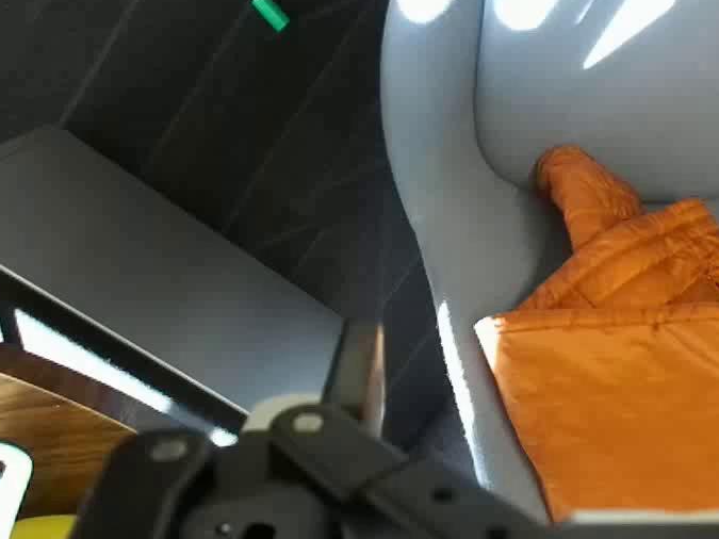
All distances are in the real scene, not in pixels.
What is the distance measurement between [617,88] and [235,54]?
65.1 centimetres

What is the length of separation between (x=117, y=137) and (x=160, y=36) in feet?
0.60

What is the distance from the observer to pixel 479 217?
99.0 cm

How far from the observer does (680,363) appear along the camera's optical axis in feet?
2.48

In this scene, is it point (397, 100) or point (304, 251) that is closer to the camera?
point (397, 100)

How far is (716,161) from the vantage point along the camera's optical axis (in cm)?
103.5

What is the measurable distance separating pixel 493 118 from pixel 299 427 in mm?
926

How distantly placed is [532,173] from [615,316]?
30.4 cm

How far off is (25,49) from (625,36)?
93.9 cm

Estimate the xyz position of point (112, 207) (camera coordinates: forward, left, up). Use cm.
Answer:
(116.9, 35.1, 9.1)

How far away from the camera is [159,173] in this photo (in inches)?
54.24

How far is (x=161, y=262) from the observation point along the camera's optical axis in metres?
1.09

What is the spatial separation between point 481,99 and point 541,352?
0.37 m

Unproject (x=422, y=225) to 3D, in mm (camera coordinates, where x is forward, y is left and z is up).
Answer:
(957, -78, 55)

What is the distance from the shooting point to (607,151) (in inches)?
40.08

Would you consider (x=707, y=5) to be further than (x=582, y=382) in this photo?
Yes

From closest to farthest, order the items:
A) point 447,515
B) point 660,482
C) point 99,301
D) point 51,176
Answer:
point 447,515
point 660,482
point 99,301
point 51,176

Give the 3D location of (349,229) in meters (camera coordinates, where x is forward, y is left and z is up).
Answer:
(1.438, 0.015, 0.073)

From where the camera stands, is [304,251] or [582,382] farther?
[304,251]

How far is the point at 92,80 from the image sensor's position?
132.5 centimetres

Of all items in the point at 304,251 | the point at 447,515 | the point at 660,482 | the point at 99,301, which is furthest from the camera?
the point at 304,251

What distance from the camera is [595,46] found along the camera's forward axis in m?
0.95

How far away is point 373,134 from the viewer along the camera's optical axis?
138.3cm
